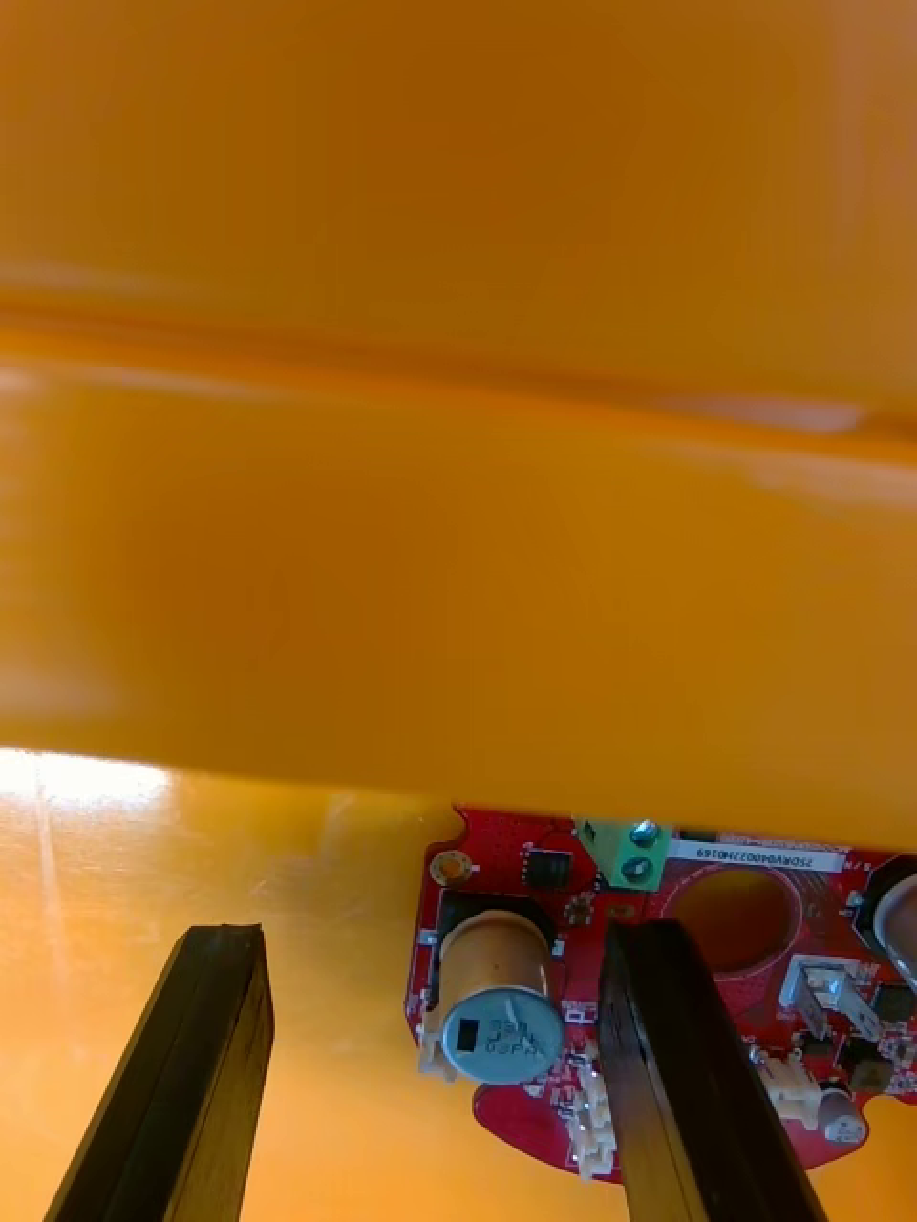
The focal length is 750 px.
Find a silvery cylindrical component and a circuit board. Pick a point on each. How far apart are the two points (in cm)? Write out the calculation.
Silvery cylindrical component: at (495, 990), depth ≈ 9.4 cm
Circuit board: at (874, 1037), depth ≈ 11.3 cm
Gap in the image plane ≈ 6.2 cm
Depth gap = 11.3 - 9.4 = 1.9 cm
Total distance = sqrt(gap in the image plane^2 + depth gap^2) = sqrt(6.2^2 + 1.9^2) = 6.5 cm
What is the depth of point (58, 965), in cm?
12.6
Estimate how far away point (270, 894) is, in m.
0.12
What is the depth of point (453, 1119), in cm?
14.6
